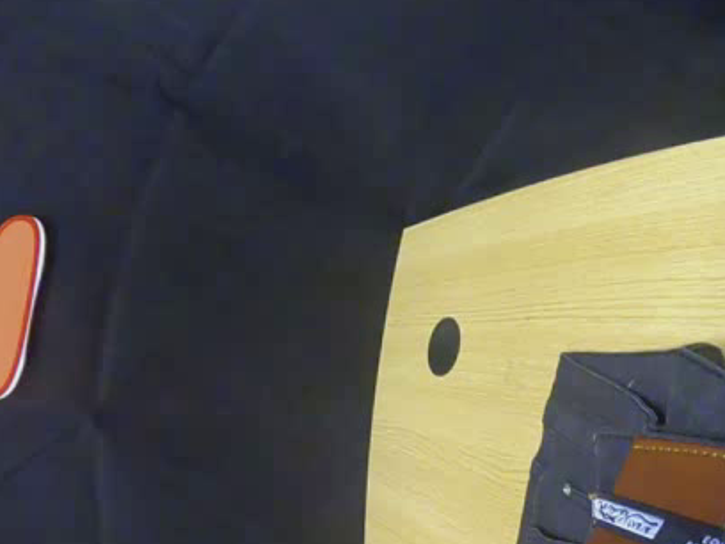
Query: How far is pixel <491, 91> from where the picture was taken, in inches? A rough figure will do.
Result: 27
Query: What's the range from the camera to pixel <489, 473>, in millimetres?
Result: 422
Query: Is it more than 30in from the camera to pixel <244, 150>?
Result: no
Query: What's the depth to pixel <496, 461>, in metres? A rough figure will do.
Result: 0.42
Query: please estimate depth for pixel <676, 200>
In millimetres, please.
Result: 328
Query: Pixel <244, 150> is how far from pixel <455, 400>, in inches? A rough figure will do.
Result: 15
